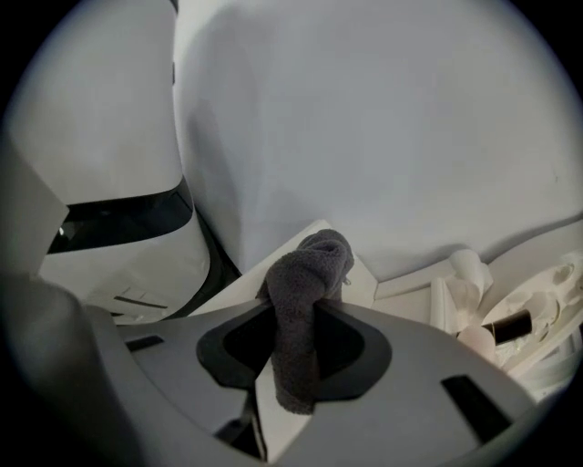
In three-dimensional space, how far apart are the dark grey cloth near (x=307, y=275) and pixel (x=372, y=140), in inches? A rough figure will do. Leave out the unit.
5

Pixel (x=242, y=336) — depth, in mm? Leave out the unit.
60

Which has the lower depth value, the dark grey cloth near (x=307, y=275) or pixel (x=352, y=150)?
dark grey cloth near (x=307, y=275)

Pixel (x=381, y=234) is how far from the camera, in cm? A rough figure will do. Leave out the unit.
15

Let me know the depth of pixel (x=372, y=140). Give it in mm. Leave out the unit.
110

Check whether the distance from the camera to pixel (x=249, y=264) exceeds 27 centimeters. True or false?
True.

